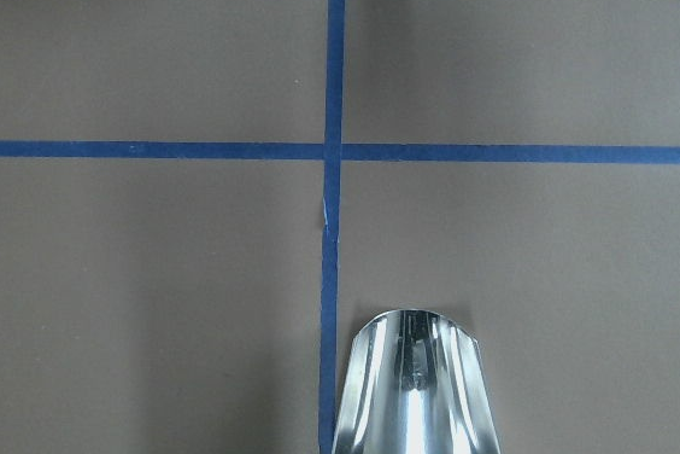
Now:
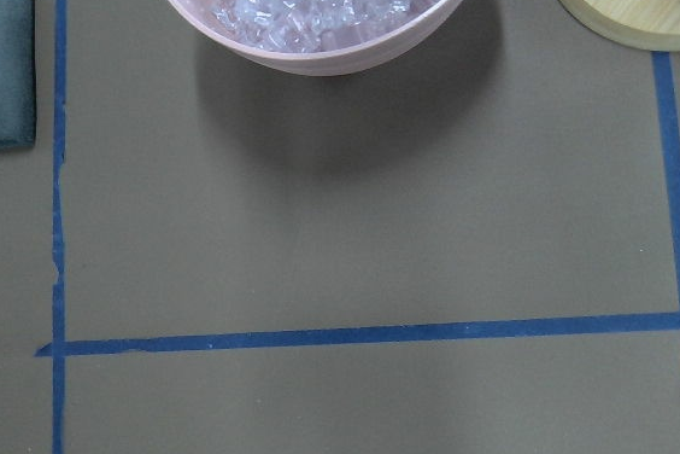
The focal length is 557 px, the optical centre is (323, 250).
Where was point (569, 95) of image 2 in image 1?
out of view
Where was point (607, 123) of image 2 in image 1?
out of view
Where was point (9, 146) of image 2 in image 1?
out of view
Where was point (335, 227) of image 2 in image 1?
[11, 36]
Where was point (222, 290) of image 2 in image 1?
out of view
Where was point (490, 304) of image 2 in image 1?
[155, 125]
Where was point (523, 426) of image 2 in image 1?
[176, 243]
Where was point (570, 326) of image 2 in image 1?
[227, 151]
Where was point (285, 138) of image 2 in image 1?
out of view
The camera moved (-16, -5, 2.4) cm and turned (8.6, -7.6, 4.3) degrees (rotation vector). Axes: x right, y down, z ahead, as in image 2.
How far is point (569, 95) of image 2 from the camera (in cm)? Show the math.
In image 1: out of view, so can't triangulate
Depth ≈ 33.9 cm
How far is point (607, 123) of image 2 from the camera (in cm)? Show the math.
In image 1: out of view, so can't triangulate
Depth ≈ 33.3 cm
